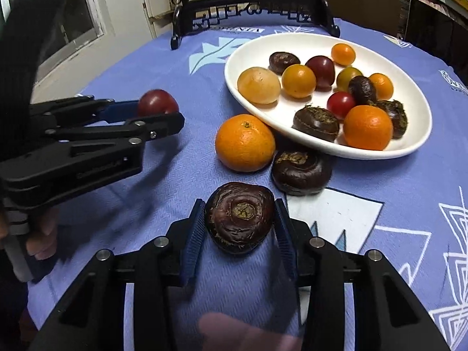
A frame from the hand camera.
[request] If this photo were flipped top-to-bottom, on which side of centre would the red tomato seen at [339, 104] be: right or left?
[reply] right
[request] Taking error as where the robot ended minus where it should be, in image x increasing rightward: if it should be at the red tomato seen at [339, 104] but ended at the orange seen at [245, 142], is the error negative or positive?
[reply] negative
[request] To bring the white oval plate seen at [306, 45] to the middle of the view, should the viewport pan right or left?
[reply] right
